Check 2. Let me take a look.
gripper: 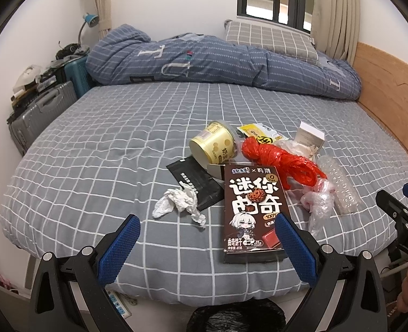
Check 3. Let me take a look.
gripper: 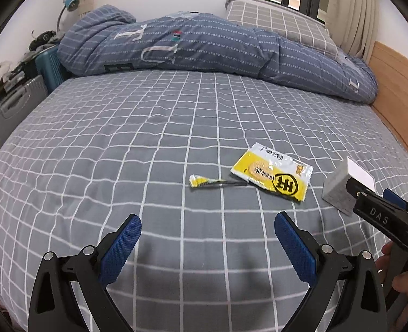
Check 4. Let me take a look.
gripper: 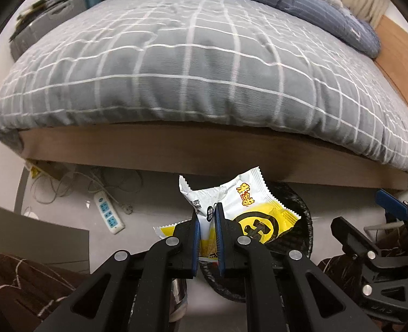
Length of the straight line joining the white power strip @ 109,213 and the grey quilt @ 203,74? approx 571 millimetres
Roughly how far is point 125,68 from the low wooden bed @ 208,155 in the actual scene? Looks like 188 millimetres.
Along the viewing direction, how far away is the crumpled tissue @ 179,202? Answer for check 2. It's about 261 millimetres away.
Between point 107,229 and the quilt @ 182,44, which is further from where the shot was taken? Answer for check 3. I'd go with the quilt @ 182,44.
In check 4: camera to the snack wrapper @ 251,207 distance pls The camera is 127 millimetres from the snack wrapper @ 251,207.
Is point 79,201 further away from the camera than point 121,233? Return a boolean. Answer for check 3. True
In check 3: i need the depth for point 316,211 Roughly 195 millimetres.
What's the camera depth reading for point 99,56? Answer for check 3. Estimated at 514 millimetres.
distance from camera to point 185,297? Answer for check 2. Estimated at 183 millimetres.
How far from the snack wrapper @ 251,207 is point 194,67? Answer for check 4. Close to 135 millimetres.
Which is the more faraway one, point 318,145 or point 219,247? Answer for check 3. Farther: point 318,145
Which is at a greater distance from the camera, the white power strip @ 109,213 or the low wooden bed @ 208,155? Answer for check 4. It would be the white power strip.
